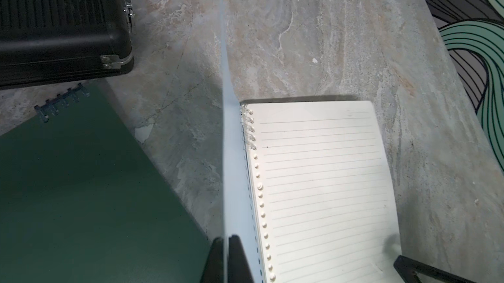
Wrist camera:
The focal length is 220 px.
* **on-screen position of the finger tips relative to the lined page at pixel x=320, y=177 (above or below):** Below
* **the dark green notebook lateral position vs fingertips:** Left by 14.2 centimetres
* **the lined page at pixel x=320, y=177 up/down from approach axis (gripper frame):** Down by 8.9 centimetres
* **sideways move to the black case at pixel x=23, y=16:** Left by 15.0 centimetres
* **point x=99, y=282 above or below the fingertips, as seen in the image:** Below
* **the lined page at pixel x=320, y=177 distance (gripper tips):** 20.0 centimetres
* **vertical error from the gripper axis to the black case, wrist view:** Up by 7.9 centimetres
